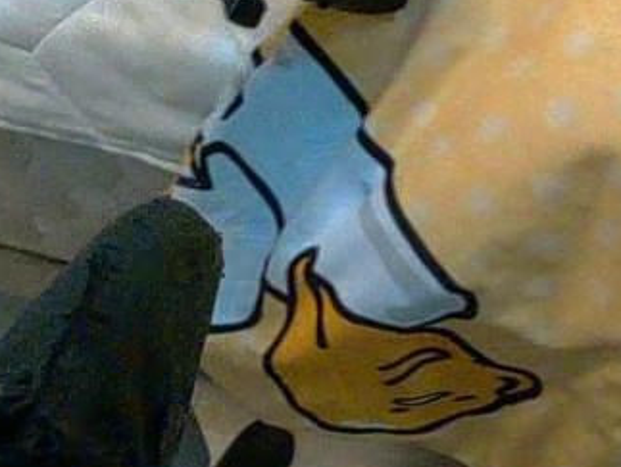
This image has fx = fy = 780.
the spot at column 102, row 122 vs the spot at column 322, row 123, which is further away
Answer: The spot at column 102, row 122.
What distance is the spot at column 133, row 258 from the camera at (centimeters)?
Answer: 8.5 centimetres.
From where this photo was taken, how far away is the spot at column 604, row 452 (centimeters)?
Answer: 35.2 centimetres.
